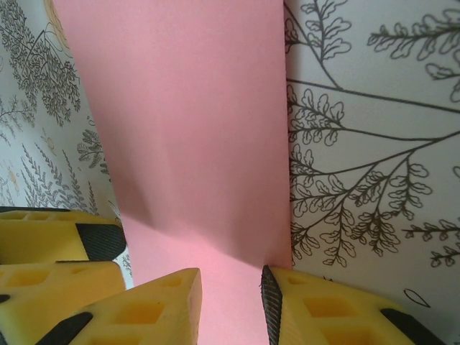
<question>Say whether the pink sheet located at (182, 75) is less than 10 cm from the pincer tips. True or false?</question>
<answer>true</answer>
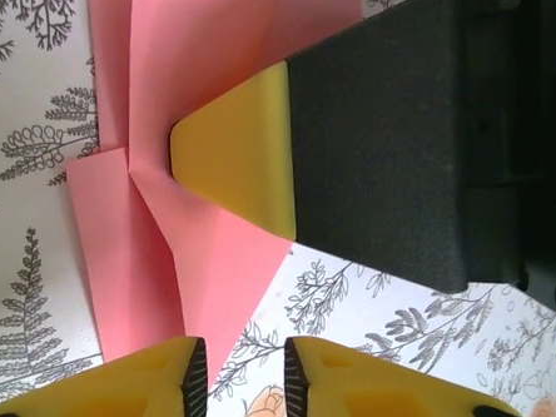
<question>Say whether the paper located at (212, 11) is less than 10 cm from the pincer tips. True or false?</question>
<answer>true</answer>
